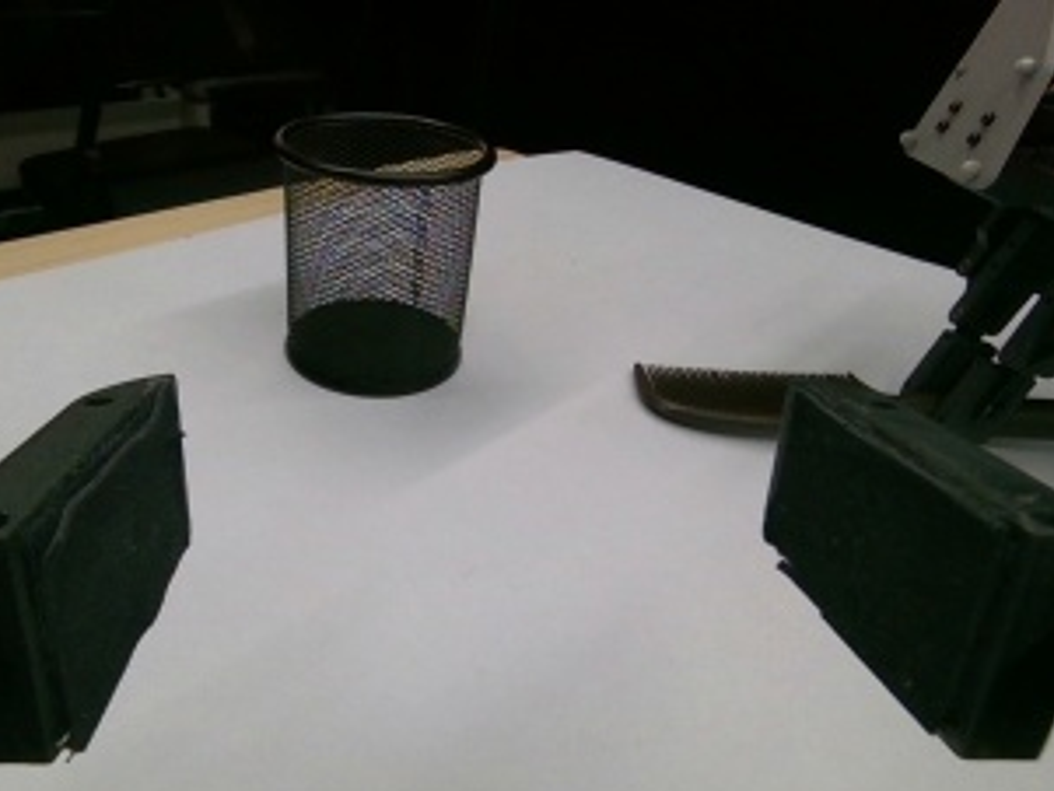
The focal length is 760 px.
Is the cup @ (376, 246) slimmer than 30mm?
nope
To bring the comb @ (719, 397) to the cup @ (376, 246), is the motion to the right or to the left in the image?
left
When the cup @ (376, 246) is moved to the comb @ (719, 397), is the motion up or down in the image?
down
